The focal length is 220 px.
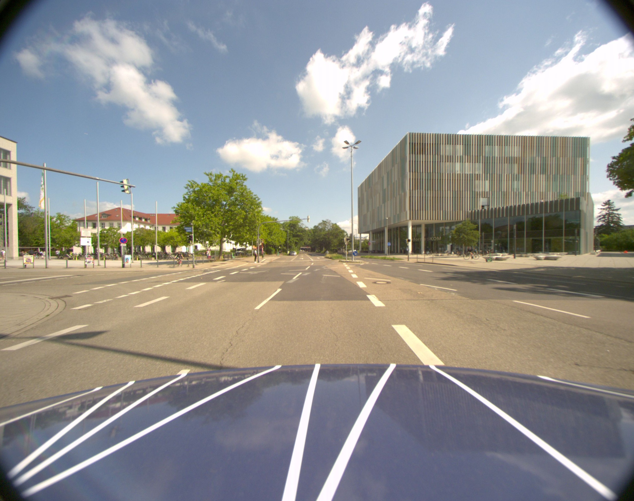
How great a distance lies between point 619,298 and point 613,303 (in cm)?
129

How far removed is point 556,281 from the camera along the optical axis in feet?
36.5

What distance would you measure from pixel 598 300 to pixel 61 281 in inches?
957

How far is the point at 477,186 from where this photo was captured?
5151 cm

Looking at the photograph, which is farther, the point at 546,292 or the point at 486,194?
the point at 486,194

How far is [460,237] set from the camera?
34766 mm

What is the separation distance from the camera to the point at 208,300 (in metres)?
7.72

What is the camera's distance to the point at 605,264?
59.0 ft

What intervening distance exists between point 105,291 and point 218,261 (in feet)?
68.0

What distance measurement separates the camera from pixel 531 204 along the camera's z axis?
4340cm

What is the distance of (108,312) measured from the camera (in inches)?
258

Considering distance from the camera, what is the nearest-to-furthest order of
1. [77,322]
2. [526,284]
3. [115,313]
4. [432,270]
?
[77,322], [115,313], [526,284], [432,270]

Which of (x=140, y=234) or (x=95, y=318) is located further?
(x=140, y=234)

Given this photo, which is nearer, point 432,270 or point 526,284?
point 526,284

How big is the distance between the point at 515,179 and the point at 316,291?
66.3 meters

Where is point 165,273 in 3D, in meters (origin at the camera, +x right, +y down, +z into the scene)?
(-11.79, 1.60, 17.21)

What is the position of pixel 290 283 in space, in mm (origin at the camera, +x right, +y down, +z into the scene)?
(-1353, 1499, 10965)

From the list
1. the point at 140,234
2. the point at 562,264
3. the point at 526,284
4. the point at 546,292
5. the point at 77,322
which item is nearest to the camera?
the point at 77,322

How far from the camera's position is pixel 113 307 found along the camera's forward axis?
706cm

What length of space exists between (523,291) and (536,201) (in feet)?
211

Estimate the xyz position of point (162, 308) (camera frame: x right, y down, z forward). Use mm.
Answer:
(-4814, 1706, 6896)

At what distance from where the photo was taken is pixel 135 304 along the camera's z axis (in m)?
7.50

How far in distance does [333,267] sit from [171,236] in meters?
35.9
